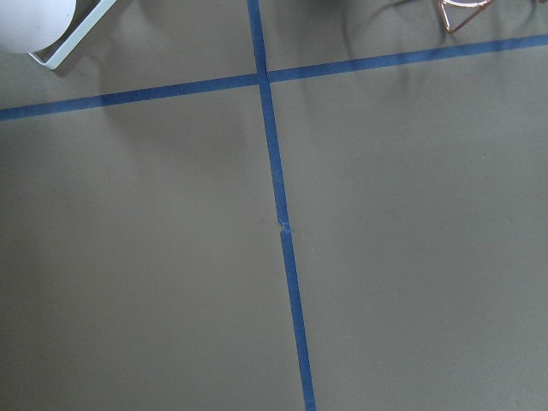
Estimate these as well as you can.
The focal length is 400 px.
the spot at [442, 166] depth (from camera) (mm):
364
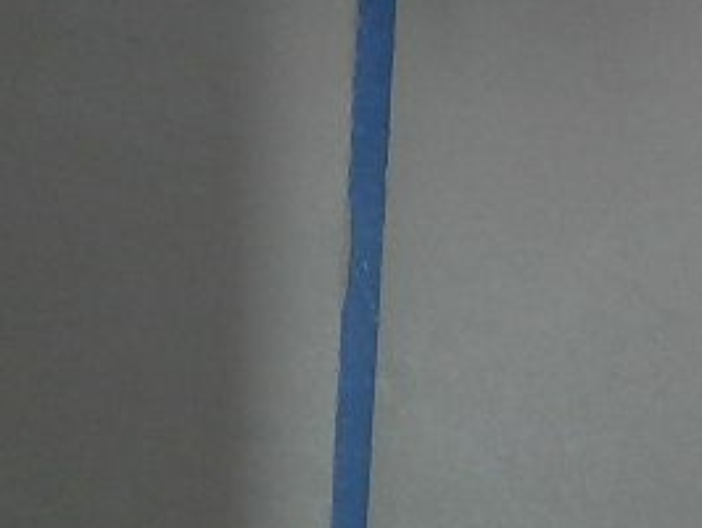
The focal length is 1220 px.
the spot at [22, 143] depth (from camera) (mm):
341
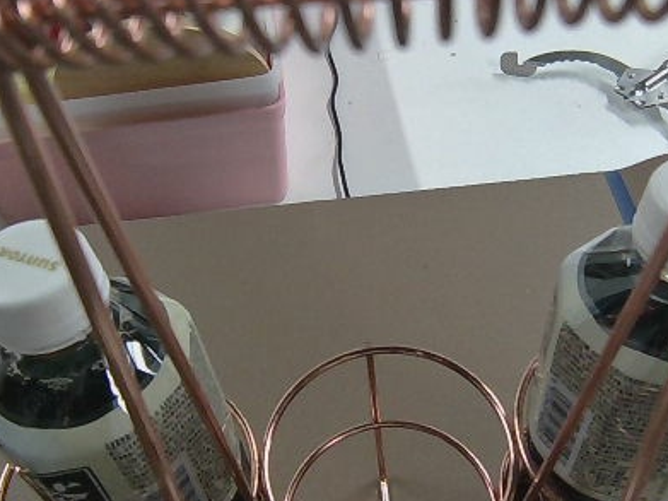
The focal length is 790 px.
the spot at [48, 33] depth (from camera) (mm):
85
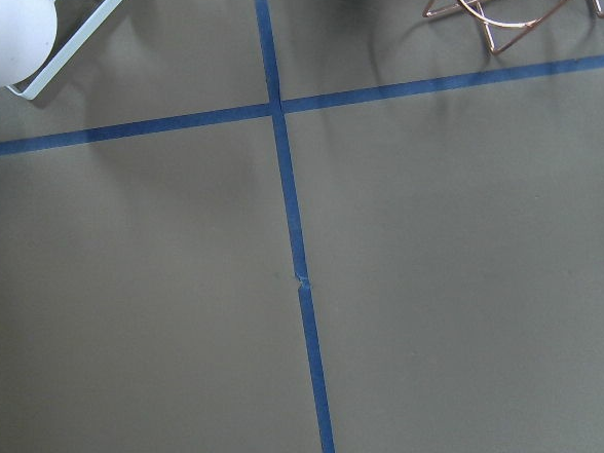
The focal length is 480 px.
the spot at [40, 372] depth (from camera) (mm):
366
